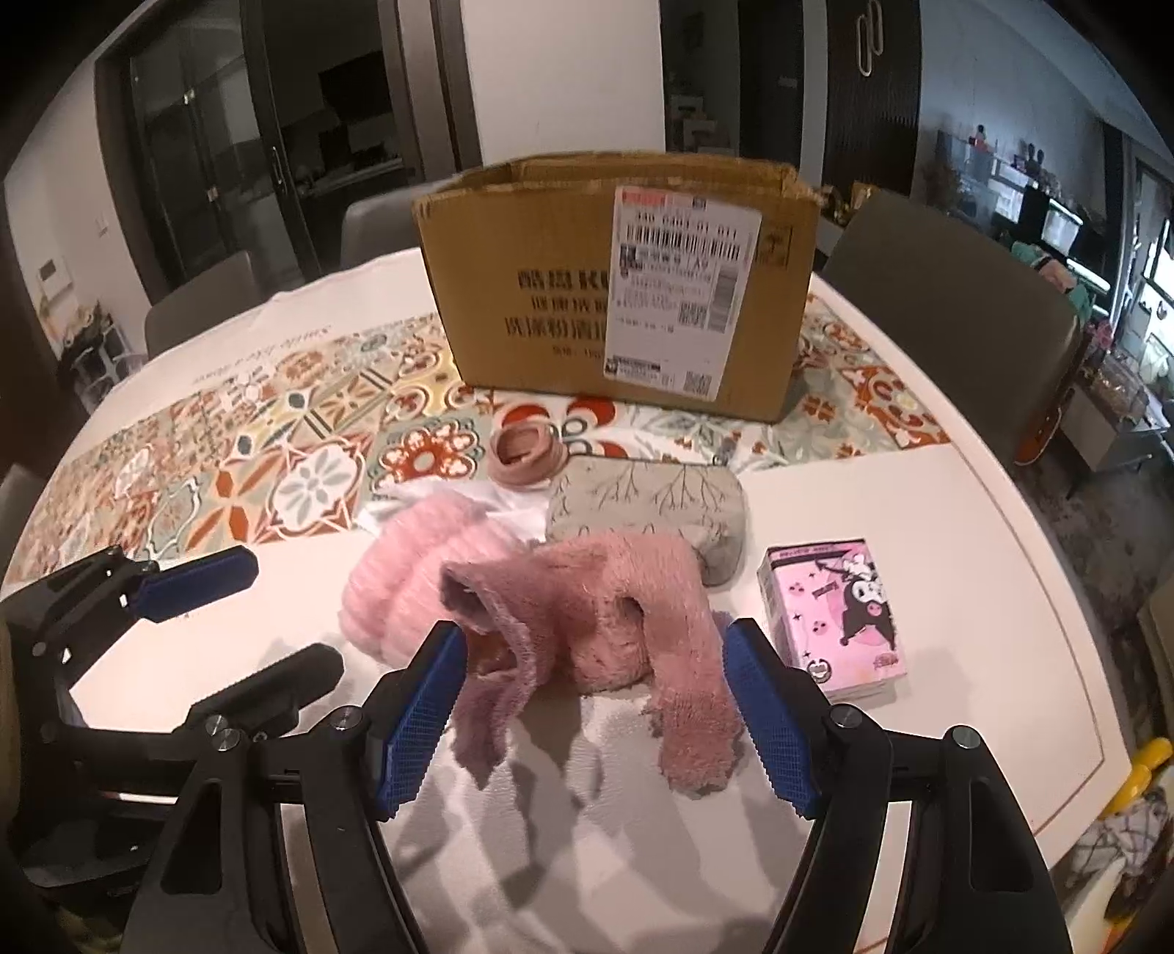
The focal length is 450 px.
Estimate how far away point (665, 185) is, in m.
0.176
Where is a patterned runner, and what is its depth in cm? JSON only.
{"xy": [309, 470], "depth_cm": 28.6}
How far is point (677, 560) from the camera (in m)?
0.166
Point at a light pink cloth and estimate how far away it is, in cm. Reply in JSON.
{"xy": [412, 580], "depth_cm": 15.9}
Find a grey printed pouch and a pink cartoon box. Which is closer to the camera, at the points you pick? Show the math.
Grey printed pouch: at (646, 507), depth: about 22.3 cm
Pink cartoon box: at (837, 617), depth: about 16.2 cm
Comparison: 16.2 < 22.3
Closer: pink cartoon box
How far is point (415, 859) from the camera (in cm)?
13.3
